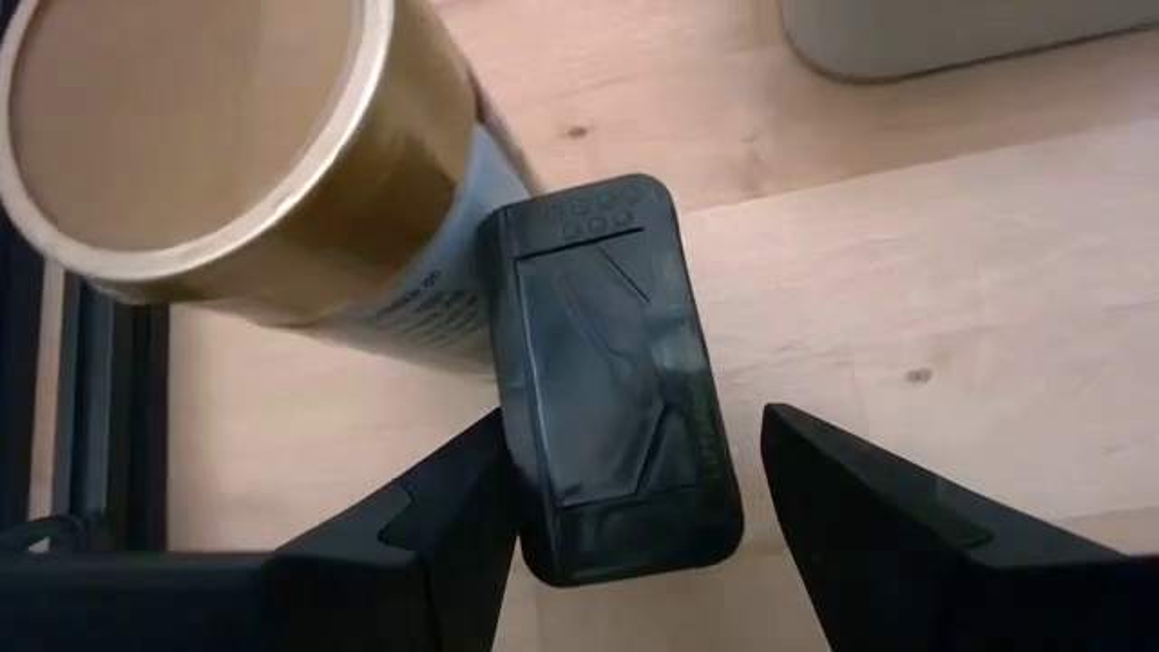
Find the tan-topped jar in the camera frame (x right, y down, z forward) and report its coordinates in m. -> (-0.041, -0.021, 0.069)
